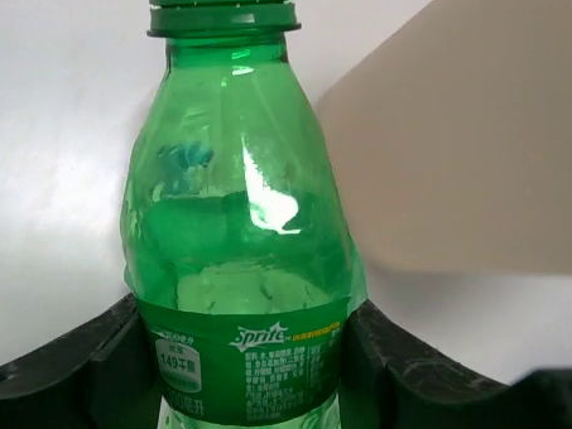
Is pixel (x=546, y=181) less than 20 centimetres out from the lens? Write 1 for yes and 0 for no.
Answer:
0
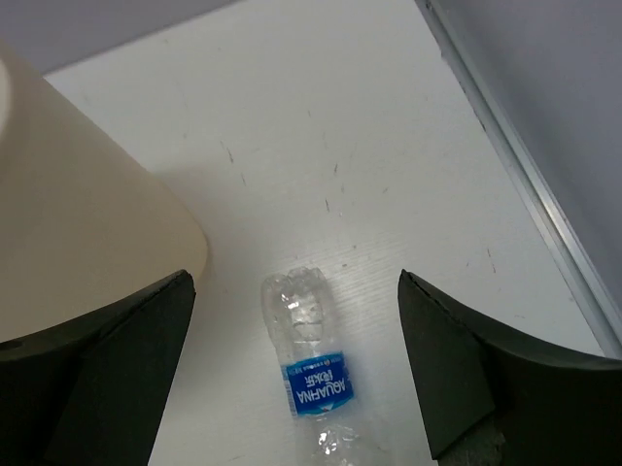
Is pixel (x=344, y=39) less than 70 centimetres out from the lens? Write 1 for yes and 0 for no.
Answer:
1
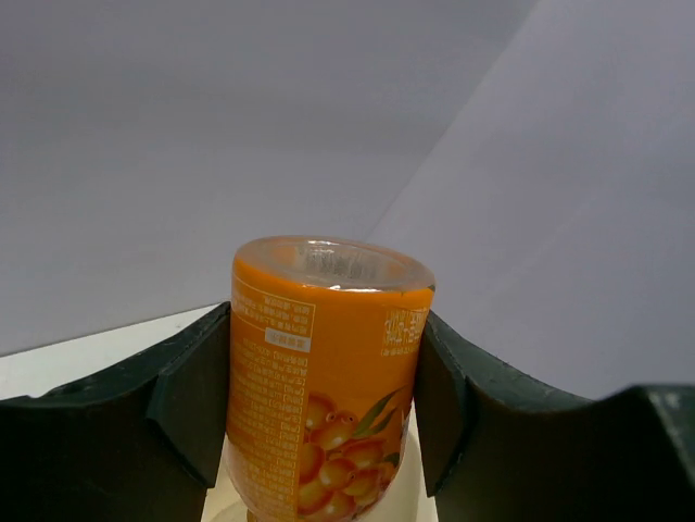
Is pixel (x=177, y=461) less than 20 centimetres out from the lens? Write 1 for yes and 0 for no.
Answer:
1
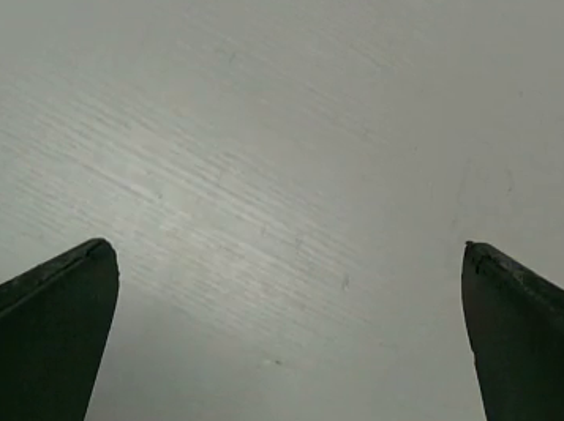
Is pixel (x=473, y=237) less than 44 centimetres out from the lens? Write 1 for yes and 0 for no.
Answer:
1
